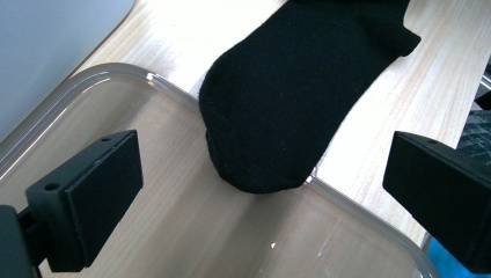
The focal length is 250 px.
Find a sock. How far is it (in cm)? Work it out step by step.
Location: (284, 86)
Endpoints: (249, 34), (345, 114)
Apparent span = sqrt((345 - 249)^2 + (114 - 34)^2) = 125 px
Actual span: about 8.1 cm
Distance = focal length * actual span / apparent span = 250 * 8.1 / 125 = 16.2 cm
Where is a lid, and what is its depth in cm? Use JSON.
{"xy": [199, 228], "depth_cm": 13.0}
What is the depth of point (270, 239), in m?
0.14
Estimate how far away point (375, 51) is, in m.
0.18
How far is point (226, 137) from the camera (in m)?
0.14
